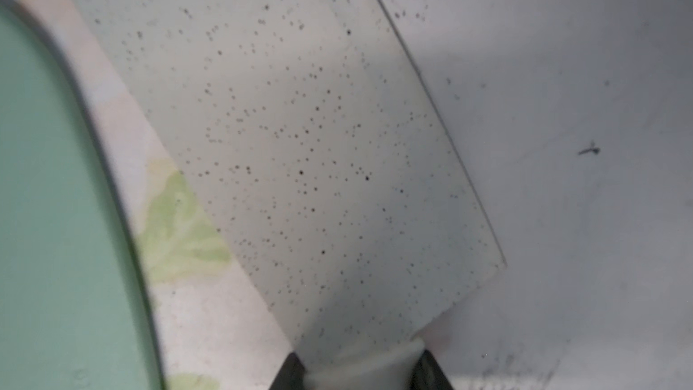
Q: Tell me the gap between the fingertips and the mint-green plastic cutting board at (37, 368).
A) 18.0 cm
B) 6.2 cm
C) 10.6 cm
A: C
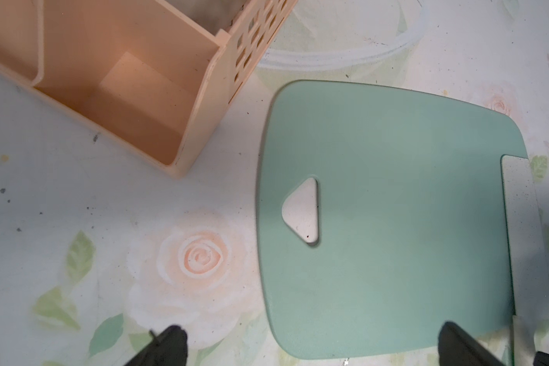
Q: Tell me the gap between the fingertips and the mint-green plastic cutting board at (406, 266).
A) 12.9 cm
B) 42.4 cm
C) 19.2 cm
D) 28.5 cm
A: C
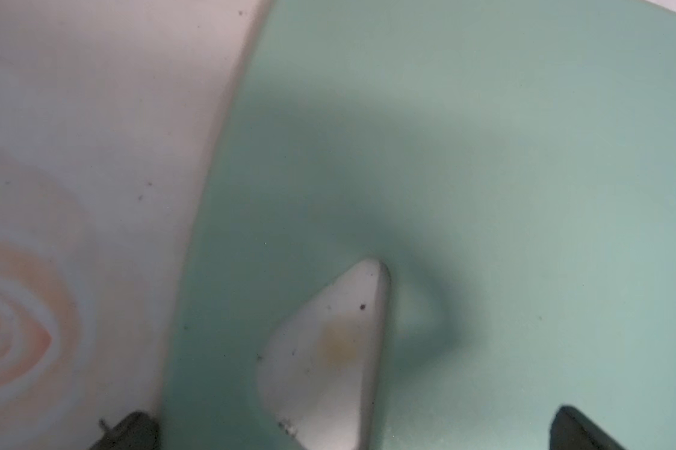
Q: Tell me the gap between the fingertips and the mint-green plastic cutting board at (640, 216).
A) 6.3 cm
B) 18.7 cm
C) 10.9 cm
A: C
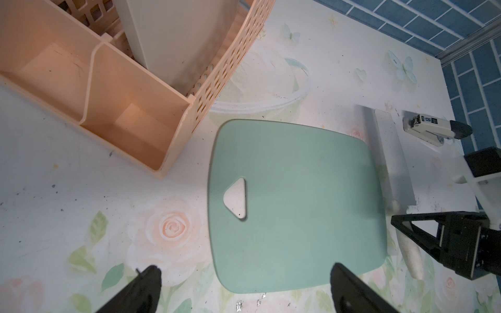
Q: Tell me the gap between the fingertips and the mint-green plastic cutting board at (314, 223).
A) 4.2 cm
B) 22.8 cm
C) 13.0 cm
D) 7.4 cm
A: B
